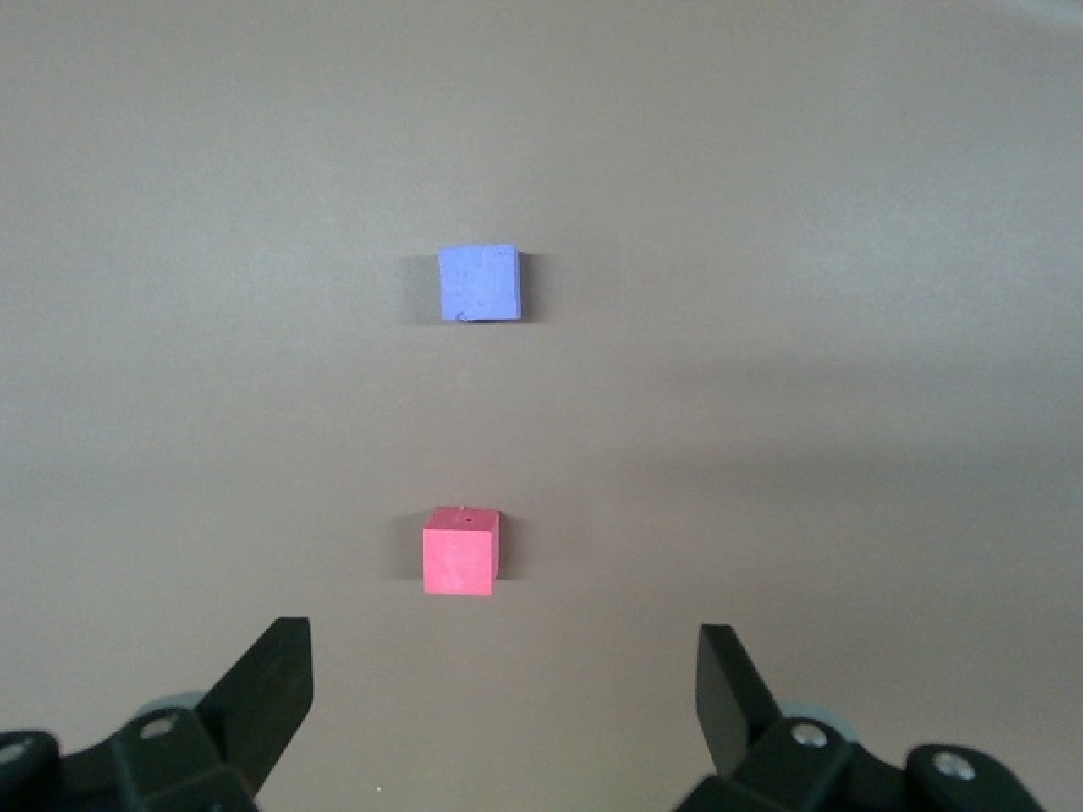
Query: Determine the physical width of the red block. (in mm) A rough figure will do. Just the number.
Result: 67
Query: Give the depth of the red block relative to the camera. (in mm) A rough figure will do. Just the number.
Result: 565
